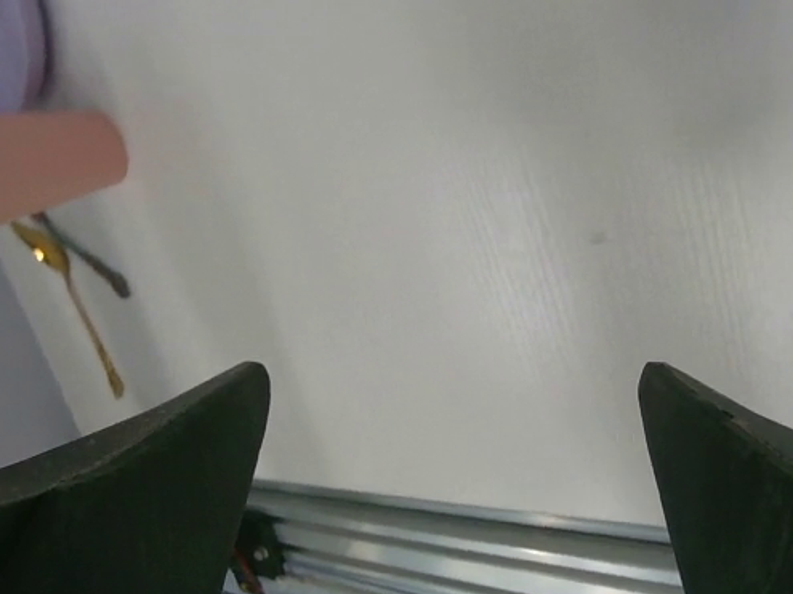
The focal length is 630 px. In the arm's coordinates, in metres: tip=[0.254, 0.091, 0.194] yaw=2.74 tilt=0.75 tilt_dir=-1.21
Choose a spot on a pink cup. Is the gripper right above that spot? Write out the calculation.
Pink cup: pixel (21, 162)
Spot straight below the gripper: (664, 215)
Gap right in the image ≈ -0.423 m
Gap up in the image ≈ -0.005 m, after correcting for the viewing angle (in raw pixels, the point is above the landing spot)
Image right, in the arm's axes = (cos(yaw), sin(yaw)) = (cos(2.74), sin(2.74)) = (-0.920, 0.391)
Image up, in the arm's axes = (-sin(yaw), cos(yaw)) = (-0.391, -0.920)
Move = gap right · image right + gap up · image up = -0.423 · (-0.920, 0.391) + (-0.005) · (-0.391, -0.920) = (0.391, -0.161) m
New position = tip + move = (0.254, 0.091) + (0.391, -0.161) = (0.645, -0.070) m
Distance to move = √(0.391² + (-0.161)²) = 0.423 m
Lined up (within 0.02 m)? 0.423 ≥ 0.02, so no
